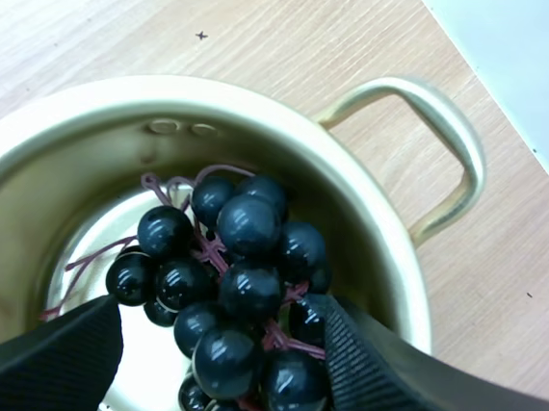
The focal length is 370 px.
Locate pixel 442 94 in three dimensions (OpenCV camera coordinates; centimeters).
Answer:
(8.9, -5.9, 20.0)

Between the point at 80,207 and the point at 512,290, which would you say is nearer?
the point at 80,207

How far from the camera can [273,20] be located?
0.190 meters

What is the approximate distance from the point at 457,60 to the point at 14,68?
0.731 feet

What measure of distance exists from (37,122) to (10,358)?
2.67 inches

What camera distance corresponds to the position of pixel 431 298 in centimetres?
18.9

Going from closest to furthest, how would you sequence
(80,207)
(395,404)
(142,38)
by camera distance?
(395,404), (80,207), (142,38)

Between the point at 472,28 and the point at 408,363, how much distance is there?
0.197 metres

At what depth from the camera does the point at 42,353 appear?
0.077 meters

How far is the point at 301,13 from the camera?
192 mm

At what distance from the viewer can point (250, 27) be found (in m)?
0.188

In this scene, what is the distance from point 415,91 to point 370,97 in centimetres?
2.5

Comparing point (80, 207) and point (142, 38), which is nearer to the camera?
point (80, 207)

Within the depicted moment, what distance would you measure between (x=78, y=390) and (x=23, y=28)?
16.7cm

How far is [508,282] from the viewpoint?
196mm

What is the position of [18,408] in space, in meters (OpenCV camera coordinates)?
(-0.050, 0.039, 0.070)

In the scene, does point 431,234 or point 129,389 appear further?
point 431,234

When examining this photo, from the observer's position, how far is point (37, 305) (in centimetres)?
15.6

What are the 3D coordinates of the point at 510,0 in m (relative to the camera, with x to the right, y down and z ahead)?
(0.116, -0.101, 0.186)

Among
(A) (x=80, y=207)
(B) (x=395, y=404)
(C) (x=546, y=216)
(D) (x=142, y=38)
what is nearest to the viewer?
(B) (x=395, y=404)

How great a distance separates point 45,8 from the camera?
173 millimetres

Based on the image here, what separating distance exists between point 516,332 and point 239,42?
20.6 centimetres

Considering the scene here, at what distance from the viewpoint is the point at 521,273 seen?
0.198 meters
